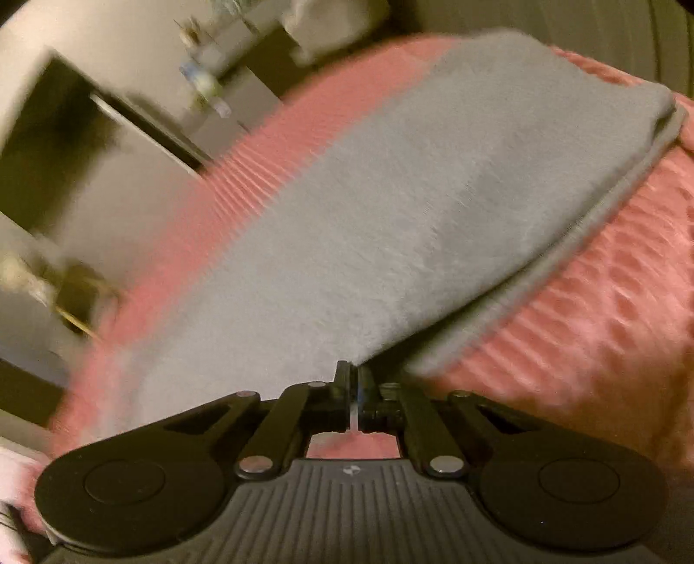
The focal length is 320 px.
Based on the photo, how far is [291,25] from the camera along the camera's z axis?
3.321 ft

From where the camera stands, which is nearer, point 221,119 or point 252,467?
point 252,467

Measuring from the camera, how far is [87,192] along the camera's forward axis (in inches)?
57.49

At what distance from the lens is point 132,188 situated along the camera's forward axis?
164.4cm

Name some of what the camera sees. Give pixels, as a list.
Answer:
- bedspread [607,313]
- pants [391,208]

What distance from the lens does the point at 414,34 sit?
1.21 m

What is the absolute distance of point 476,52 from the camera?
0.838 feet

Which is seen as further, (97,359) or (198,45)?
(198,45)

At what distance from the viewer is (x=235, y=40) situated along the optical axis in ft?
3.62

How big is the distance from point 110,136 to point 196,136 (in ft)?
2.33

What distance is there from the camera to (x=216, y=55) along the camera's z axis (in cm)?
111.0

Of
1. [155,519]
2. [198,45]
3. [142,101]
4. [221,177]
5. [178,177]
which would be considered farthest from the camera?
[178,177]

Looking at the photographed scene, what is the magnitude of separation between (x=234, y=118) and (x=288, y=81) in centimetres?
32.8

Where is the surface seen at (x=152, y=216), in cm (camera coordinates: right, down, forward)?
(-137.8, -49.7, 183.3)

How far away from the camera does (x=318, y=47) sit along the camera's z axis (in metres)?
1.15

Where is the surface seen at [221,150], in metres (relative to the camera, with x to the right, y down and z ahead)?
(-0.683, -0.700, 1.428)

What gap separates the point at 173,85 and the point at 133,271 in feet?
4.35

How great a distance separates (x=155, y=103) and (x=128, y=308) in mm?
1463
